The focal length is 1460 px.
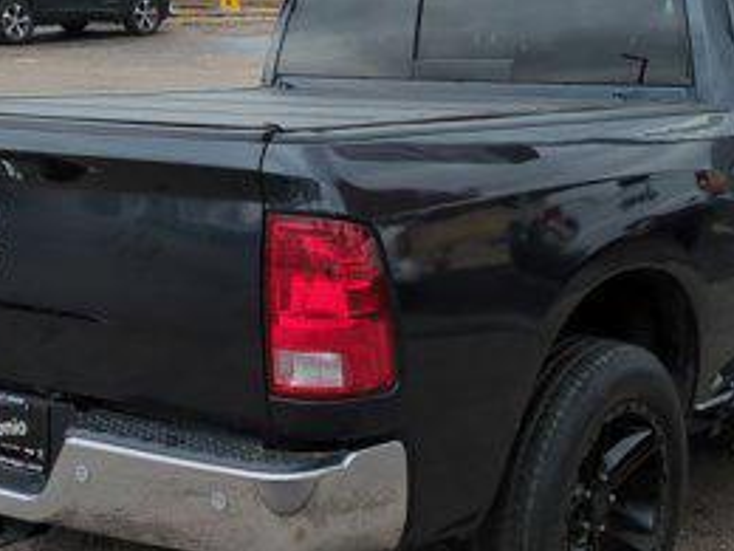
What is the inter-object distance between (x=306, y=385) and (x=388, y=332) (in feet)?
0.62

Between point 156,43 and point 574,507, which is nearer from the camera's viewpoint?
point 574,507

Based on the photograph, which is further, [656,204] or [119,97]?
[119,97]

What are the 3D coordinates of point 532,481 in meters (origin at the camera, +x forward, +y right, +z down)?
(3.22, 0.37, 0.46)

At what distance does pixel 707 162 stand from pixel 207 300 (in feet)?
4.89

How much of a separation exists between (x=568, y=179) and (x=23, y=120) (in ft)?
3.97

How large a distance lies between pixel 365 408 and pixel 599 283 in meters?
0.84

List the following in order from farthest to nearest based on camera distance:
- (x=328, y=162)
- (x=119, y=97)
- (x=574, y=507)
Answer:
(x=119, y=97)
(x=574, y=507)
(x=328, y=162)

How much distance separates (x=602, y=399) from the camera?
3332 millimetres

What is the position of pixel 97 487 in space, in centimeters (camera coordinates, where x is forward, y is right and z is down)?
(298, -55, 43)

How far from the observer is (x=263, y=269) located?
282cm

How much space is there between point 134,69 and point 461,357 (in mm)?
16745

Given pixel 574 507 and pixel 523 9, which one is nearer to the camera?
pixel 574 507

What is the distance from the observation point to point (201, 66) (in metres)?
19.7

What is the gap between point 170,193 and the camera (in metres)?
2.92

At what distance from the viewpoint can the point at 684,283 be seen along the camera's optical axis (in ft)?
12.1

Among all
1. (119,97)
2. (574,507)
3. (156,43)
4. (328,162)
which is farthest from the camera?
(156,43)

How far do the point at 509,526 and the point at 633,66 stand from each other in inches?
60.8

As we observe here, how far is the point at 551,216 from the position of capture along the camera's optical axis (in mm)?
3189

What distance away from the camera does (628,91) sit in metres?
4.11

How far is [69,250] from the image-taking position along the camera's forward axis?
3091mm

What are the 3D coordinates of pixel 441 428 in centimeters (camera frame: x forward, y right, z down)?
(298, 15, 31)

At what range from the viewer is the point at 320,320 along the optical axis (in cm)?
280
